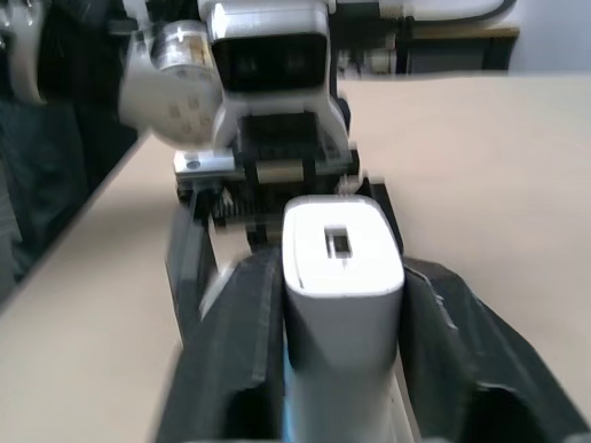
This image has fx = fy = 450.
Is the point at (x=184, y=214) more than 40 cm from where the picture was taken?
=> no
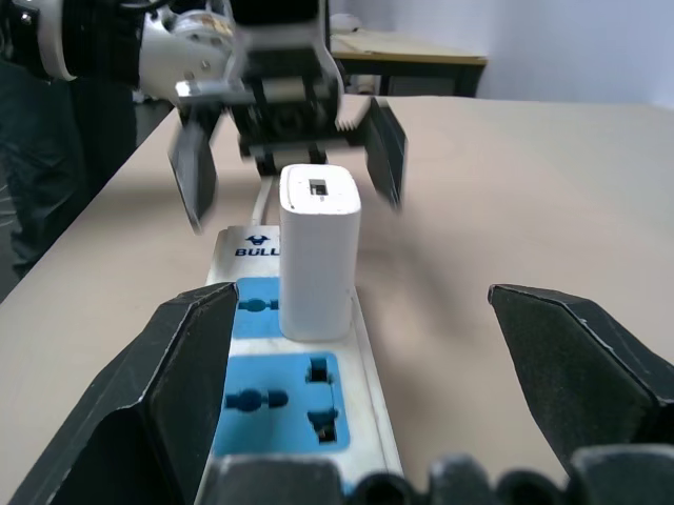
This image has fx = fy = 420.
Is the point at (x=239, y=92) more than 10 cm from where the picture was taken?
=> yes
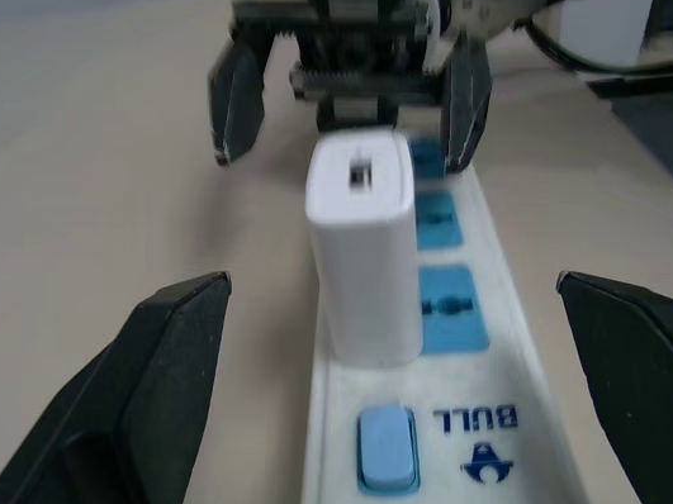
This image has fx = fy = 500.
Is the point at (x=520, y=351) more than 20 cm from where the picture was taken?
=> no
